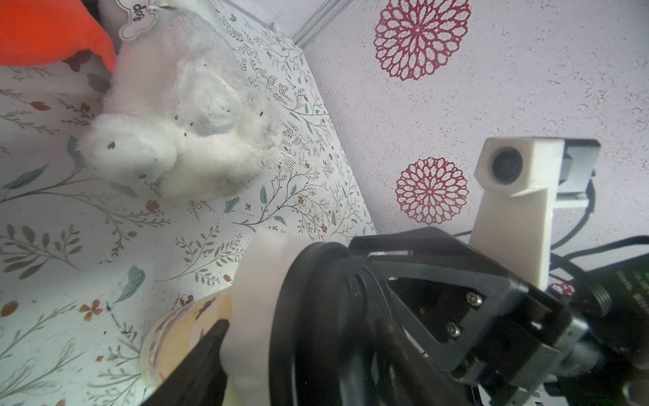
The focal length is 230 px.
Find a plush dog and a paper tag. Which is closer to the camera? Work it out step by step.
Plush dog: at (176, 106), depth ~ 14.9 cm
Paper tag: at (135, 19), depth ~ 18.7 cm
Compare the depths: 14.9 < 18.7
Closer: plush dog
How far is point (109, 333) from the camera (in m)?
0.17
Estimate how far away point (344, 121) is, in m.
0.69
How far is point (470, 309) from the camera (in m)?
0.12
